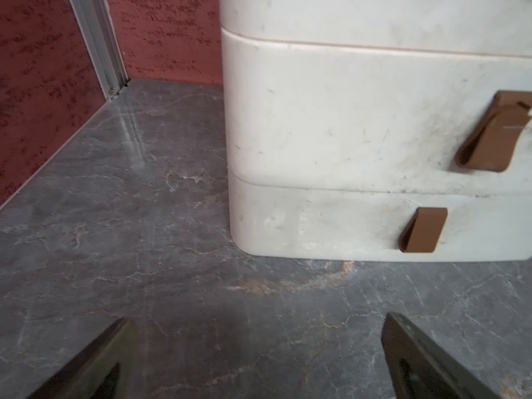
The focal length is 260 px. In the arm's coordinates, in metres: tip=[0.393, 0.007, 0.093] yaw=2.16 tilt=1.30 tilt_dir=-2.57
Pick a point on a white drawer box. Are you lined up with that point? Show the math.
White drawer box: pixel (458, 2)
Spot straight below the gripper: (251, 385)
Offset right in the picture ≈ 0.069 m
Offset up in the picture ≈ 0.074 m
Picture right, in the arm's axes = (cos(yaw), sin(yaw)) = (cos(2.16), sin(2.16)) = (-0.556, 0.831)
Picture up, in the arm's axes = (-sin(yaw), cos(yaw)) = (-0.831, -0.556)
Move = offset right * picture right + offset up * picture up = 0.069 * (-0.556, 0.831) + 0.074 * (-0.831, -0.556) = (-0.100, 0.016) m
Target = tip + move = (0.393, 0.007) + (-0.100, 0.016) = (0.293, 0.023) m
Length of the move = sqrt((-0.100)^2 + 0.016^2) = 0.101 m
Lined up (within 0.02 m)? 0.101 >= 0.02, so no
